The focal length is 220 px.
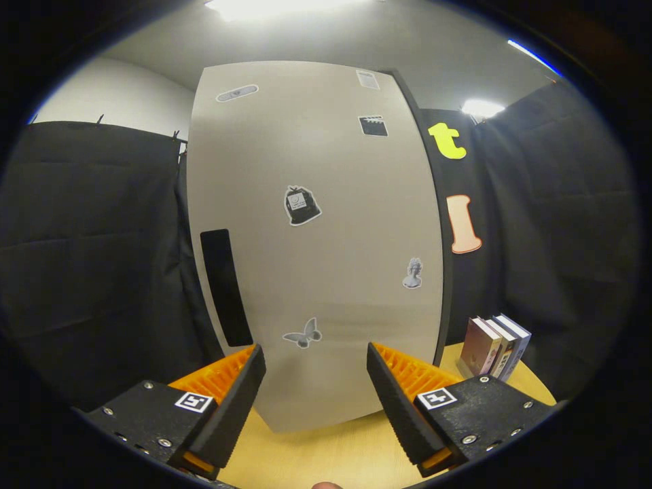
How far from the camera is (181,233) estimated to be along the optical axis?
989mm

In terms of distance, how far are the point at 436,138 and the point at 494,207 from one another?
0.495m

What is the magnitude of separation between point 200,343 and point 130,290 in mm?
464

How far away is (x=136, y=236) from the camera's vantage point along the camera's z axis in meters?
0.754

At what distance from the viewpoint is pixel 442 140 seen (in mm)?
921

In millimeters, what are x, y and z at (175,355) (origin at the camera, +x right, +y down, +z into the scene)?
(-697, 585, 731)

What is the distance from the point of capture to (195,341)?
86.1 centimetres

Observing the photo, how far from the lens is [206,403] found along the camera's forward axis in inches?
2.38

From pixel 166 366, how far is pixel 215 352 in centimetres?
28.7

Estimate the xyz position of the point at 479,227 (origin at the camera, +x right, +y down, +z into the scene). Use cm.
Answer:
(72.6, -10.2, 87.4)

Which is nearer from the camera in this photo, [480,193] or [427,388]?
[427,388]

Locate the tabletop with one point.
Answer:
[326,455]

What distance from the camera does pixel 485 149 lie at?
856 mm

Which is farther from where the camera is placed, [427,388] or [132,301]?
[132,301]

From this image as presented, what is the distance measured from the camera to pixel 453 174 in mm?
908

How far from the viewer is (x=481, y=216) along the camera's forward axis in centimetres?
87.3

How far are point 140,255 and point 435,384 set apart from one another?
112.4cm
